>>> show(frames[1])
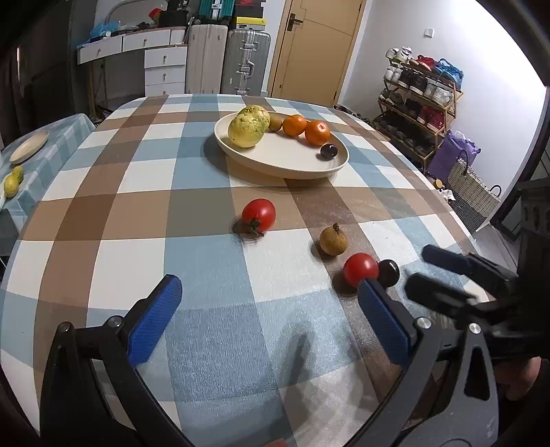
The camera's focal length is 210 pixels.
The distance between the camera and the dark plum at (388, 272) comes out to 15.8 cm.
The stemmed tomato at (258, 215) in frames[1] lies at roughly 17.3 cm from the camera.
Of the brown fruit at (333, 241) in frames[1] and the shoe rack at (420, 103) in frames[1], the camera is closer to the brown fruit.
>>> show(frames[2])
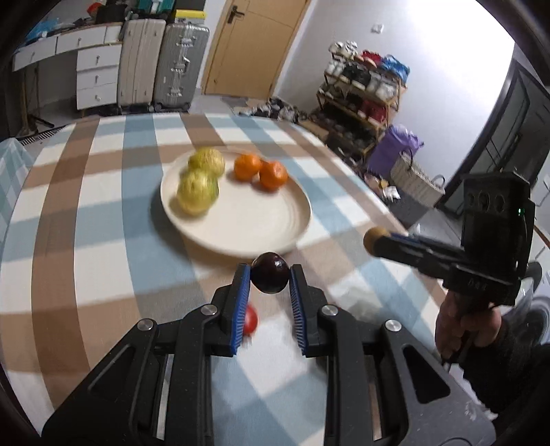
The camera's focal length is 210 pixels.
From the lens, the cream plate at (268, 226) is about 27.4 cm away.
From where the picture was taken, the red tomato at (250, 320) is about 16.1 cm away.
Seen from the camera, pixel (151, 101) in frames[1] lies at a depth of 41.4 cm.
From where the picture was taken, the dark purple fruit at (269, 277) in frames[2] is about 11.6 cm away.
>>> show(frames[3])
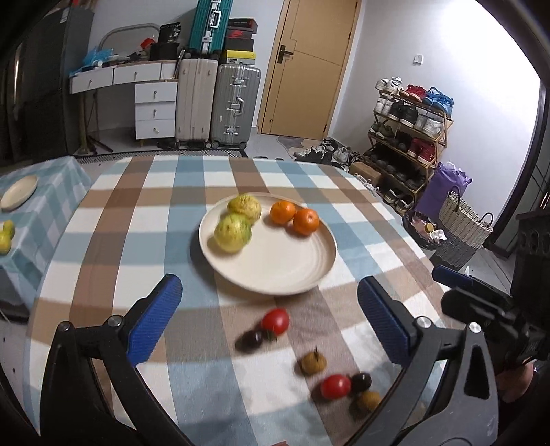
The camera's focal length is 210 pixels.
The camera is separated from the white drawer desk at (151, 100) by 129.0 cm.
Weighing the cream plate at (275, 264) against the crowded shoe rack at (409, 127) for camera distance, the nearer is the cream plate.
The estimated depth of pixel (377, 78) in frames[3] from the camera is 171.9 cm.
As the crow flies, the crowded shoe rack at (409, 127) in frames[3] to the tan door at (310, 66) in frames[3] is 137.0 cm.
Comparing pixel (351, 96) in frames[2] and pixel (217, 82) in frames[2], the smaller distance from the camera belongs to pixel (351, 96) in frames[2].
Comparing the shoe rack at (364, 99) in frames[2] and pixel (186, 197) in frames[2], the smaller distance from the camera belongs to pixel (186, 197) in frames[2].
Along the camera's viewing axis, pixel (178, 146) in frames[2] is 34.1 cm out.
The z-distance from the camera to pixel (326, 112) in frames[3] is 241.1 cm.
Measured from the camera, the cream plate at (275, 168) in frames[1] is 22.4 cm away.
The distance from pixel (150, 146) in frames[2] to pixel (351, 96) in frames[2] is 173.3 cm.
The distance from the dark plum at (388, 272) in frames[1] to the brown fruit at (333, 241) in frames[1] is 5.8 cm.
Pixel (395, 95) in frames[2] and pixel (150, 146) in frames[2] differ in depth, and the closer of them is pixel (150, 146) in frames[2].
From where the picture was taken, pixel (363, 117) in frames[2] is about 139.8 cm away.
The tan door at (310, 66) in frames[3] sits 193.7 cm from the camera.
